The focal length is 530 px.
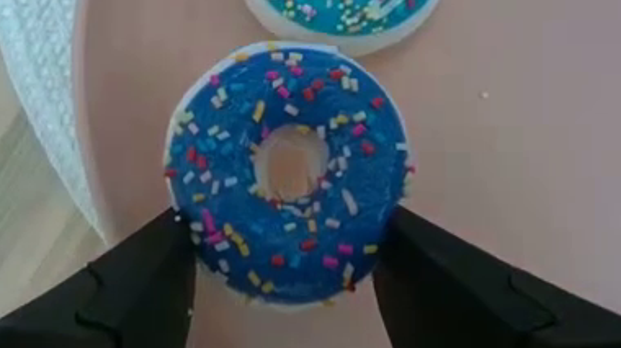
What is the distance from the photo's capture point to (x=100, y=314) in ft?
0.200

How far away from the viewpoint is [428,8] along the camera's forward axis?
0.119 metres

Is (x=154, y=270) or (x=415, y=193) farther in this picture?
(x=415, y=193)

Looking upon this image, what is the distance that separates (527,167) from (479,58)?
0.028m

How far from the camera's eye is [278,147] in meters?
0.092

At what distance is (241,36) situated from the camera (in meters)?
0.124

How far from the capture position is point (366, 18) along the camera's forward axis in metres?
0.115

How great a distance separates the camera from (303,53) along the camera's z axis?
0.304 ft

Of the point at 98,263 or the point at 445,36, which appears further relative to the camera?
the point at 445,36

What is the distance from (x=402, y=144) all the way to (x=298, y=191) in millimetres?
20

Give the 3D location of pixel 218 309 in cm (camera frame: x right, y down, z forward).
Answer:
(-2.0, 2.9, 11.2)

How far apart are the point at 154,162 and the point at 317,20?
0.048 metres

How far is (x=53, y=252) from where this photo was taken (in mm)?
131

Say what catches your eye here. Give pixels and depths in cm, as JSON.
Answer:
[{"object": "dark blue sprinkled donut", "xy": [286, 170], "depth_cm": 9.4}]

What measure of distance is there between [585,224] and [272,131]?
85 millimetres

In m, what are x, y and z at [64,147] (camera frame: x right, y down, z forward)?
(-0.063, -0.007, 0.128)

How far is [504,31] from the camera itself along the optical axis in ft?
0.433
